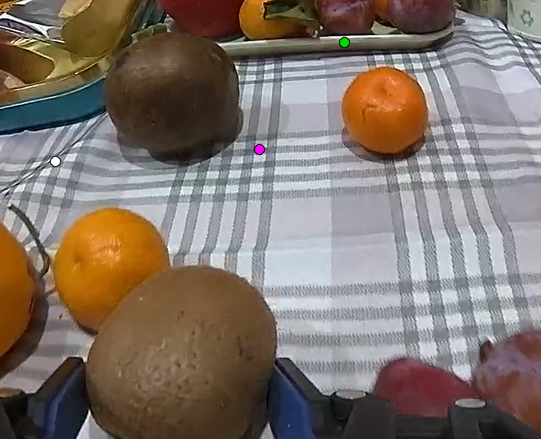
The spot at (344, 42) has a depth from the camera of 12.5 in.
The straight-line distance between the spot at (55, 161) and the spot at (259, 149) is 4.2 in.
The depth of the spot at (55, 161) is 10.7 in.
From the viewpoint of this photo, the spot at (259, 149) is 10.6 in away.
